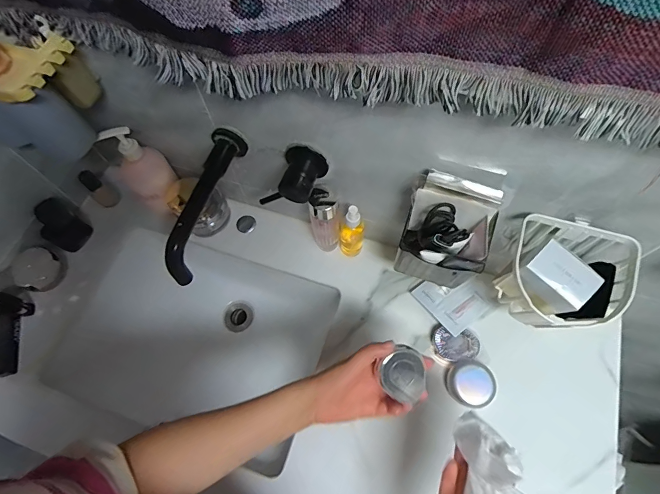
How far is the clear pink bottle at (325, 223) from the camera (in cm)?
60.3
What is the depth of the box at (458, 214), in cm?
49.1
